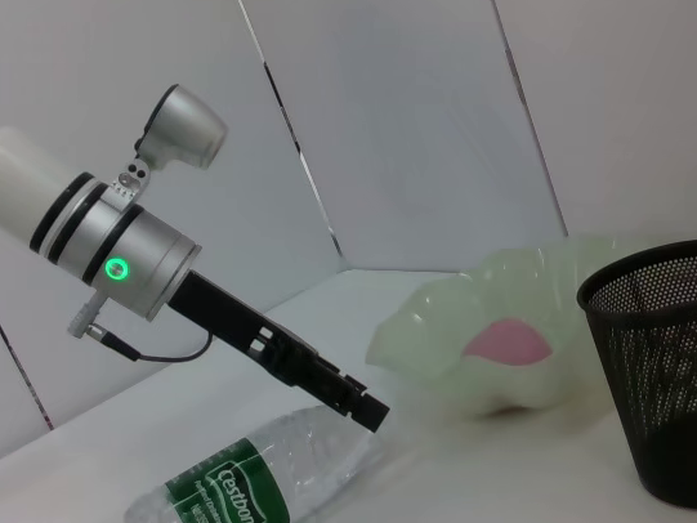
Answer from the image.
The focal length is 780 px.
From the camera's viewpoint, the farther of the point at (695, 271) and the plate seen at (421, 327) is the plate seen at (421, 327).
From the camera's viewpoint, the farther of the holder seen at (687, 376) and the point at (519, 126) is the point at (519, 126).
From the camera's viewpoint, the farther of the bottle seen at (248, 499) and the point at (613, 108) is the point at (613, 108).
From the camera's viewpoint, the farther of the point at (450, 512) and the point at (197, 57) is the point at (197, 57).
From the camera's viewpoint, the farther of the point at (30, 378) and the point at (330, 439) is the point at (30, 378).
